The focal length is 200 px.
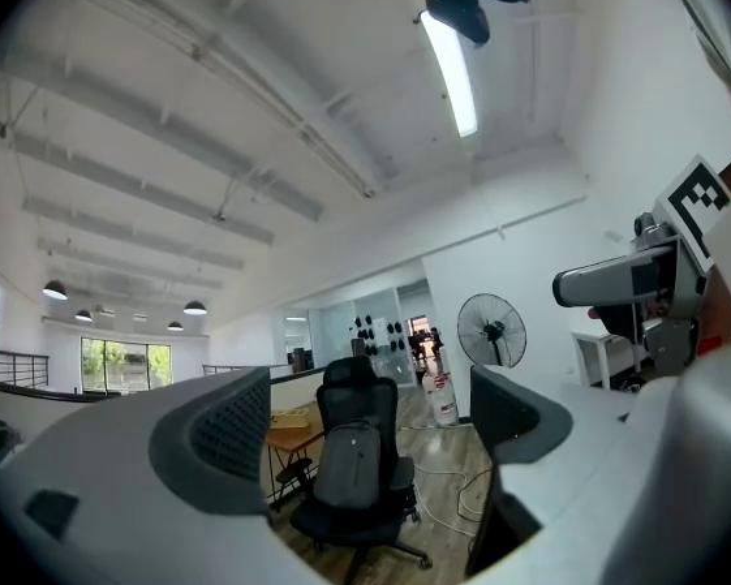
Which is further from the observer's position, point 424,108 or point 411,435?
point 411,435

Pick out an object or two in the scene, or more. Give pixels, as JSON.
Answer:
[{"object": "bag", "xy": [347, 457]}]

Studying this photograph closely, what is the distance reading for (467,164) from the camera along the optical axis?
2172mm

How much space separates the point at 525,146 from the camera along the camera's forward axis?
173.1 cm

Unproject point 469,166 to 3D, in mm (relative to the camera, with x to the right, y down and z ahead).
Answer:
(1418, -1706, 2152)

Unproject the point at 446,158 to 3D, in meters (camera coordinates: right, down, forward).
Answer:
(1.154, -1.914, 2.309)

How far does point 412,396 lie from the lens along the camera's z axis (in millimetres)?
3584

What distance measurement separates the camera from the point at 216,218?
2.007 meters

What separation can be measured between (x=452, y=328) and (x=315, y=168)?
2.831 meters

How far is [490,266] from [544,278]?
2.060 ft

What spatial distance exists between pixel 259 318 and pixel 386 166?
4287 mm

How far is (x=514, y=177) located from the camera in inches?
72.78

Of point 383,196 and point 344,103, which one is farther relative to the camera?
point 383,196

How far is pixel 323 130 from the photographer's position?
167.4cm

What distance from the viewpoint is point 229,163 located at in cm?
200.3

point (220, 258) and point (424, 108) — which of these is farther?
point (220, 258)

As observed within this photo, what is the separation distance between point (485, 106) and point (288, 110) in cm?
214.1

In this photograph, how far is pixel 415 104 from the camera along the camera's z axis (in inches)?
61.58
